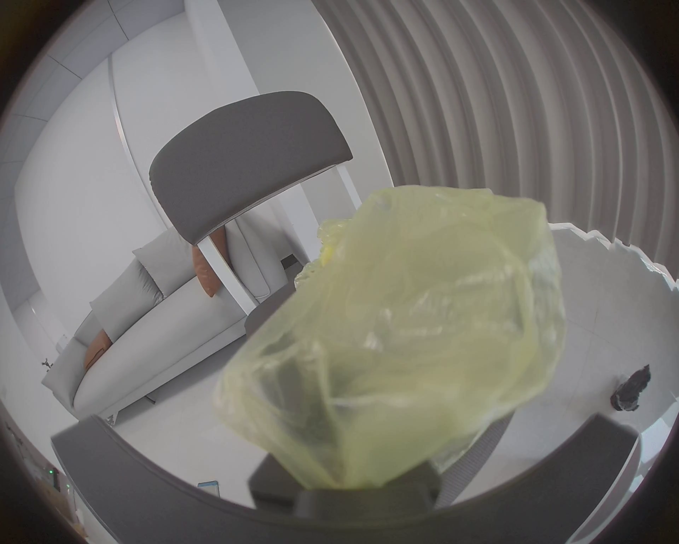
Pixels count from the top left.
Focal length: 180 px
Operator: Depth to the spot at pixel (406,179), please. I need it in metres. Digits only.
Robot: 1.620
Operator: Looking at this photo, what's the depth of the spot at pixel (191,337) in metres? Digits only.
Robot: 0.665
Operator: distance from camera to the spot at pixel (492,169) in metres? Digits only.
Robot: 0.890
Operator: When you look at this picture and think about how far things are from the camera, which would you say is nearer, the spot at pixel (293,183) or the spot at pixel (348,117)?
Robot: spot at pixel (293,183)
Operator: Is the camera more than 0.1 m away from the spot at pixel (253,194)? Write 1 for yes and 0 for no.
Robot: 1
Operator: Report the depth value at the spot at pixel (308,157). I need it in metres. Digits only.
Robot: 0.329
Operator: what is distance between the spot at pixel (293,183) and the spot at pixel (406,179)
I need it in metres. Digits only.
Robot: 1.665
